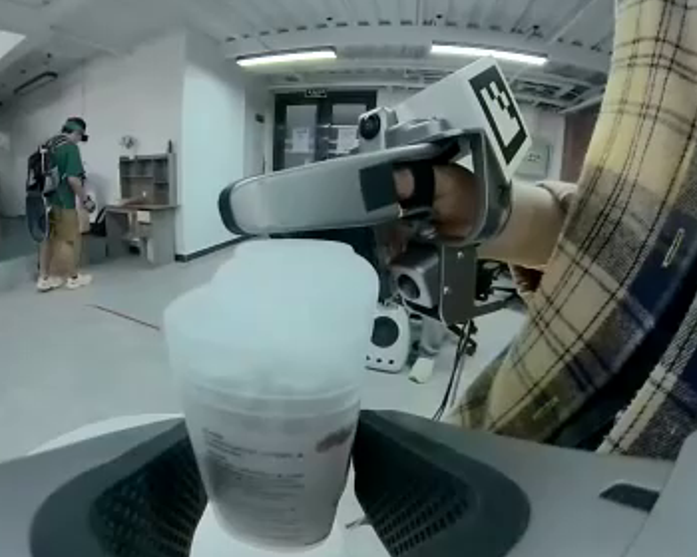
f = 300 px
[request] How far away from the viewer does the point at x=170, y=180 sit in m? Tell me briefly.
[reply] It's roughly 2.96 meters from the lens.
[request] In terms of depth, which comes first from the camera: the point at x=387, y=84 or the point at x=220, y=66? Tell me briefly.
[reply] The point at x=220, y=66 is the nearer one.
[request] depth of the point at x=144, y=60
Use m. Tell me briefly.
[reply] Its depth is about 2.60 meters.
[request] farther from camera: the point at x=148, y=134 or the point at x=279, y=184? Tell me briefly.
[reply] That's the point at x=148, y=134.
